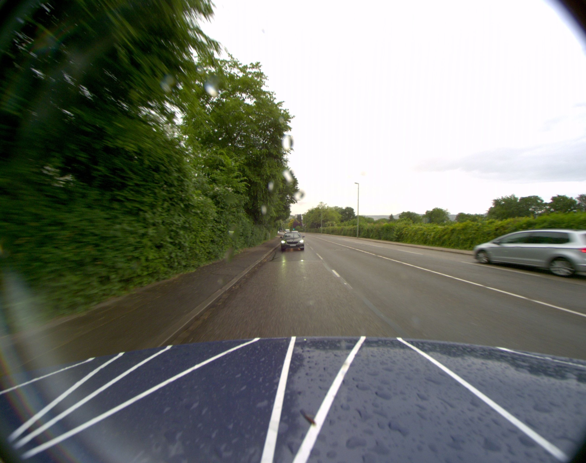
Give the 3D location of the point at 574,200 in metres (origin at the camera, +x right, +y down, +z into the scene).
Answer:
(75.64, -8.90, 55.55)

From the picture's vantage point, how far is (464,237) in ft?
52.7

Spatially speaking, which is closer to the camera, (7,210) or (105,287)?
(7,210)

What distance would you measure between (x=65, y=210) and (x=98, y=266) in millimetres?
1053

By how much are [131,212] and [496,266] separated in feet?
45.5

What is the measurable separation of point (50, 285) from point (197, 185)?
602cm

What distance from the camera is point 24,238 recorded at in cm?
269

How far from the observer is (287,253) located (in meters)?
14.9

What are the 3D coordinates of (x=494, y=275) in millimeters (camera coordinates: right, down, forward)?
(7133, 1476, 7327)

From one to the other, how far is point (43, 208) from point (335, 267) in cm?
846

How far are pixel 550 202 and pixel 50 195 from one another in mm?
95255

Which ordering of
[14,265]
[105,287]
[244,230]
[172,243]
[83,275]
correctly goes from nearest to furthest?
[14,265] < [83,275] < [105,287] < [172,243] < [244,230]

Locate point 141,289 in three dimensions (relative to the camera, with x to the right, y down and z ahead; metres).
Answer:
(-3.69, 1.35, 4.99)

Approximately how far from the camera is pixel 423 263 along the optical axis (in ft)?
32.5

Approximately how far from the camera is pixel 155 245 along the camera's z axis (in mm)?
5270

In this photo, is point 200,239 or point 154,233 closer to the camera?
point 154,233

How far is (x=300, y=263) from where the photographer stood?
10.4 meters

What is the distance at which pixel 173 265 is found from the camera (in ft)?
20.1

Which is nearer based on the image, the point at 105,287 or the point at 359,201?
the point at 105,287

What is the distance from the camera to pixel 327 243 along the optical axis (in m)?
25.0

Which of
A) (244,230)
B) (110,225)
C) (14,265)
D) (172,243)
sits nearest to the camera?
(14,265)

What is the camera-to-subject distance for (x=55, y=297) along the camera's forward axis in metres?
3.04

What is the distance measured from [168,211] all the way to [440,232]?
21637 mm
